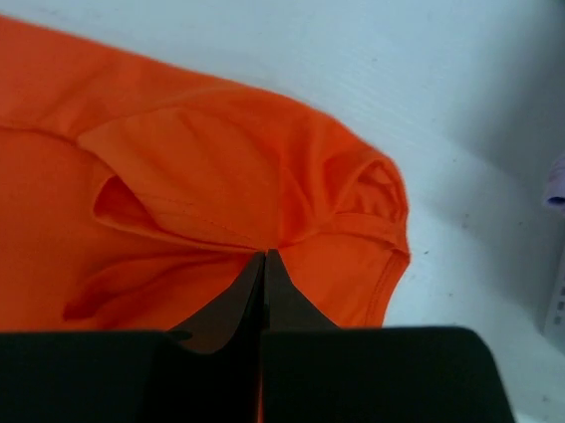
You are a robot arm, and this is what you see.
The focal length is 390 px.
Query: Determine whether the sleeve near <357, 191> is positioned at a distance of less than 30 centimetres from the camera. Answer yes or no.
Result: Yes.
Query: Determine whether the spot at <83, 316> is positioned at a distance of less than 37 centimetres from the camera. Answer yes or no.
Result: Yes.
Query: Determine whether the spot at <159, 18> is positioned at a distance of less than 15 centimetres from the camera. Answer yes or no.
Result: No.
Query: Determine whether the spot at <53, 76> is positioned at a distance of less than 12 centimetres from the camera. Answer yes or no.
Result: No.
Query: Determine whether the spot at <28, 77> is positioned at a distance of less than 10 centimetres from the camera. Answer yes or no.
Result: No.
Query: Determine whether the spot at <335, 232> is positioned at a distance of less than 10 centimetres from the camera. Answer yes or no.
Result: No.
